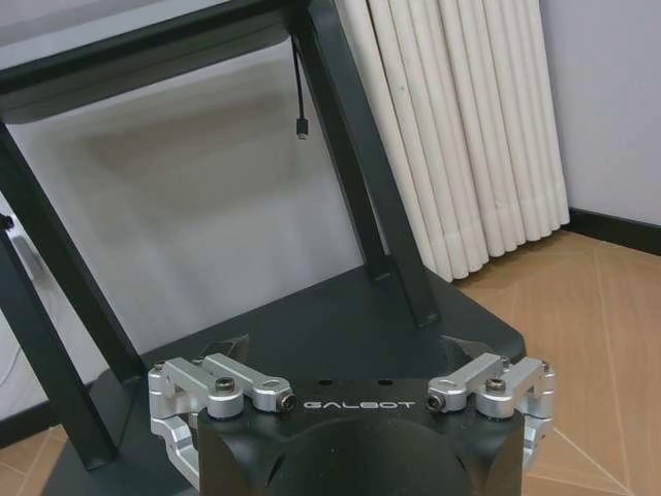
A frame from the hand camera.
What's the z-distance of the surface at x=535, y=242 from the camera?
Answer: 92.8 centimetres
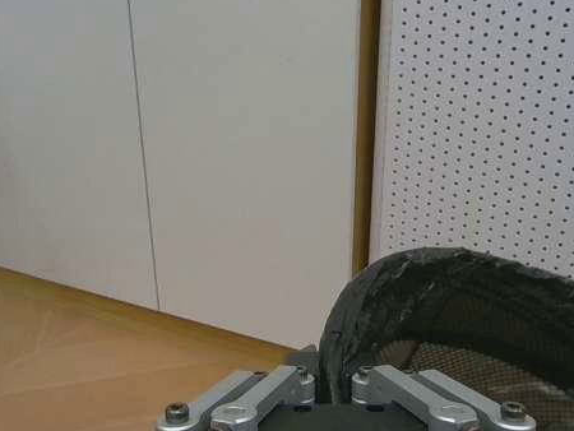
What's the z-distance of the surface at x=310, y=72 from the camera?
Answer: 72.2 centimetres
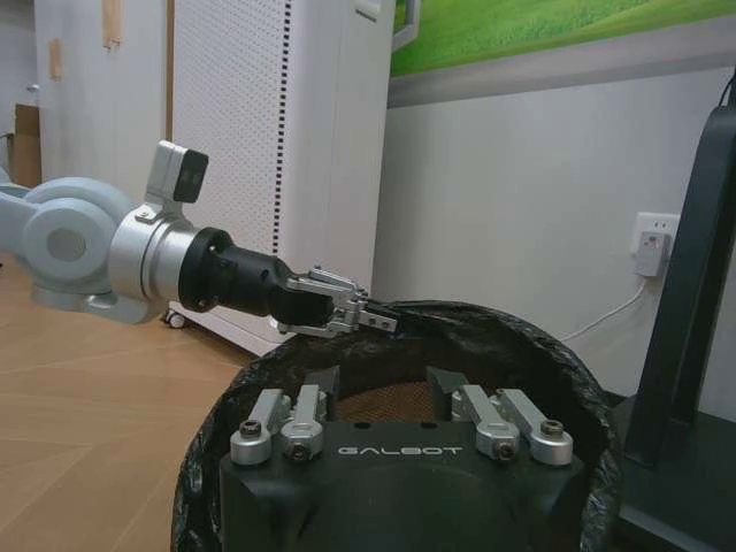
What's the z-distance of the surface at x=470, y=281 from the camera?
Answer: 115.4 centimetres
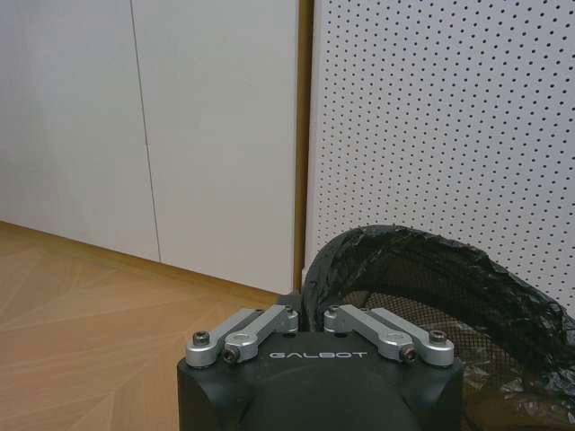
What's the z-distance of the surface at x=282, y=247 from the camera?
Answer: 81.9 centimetres
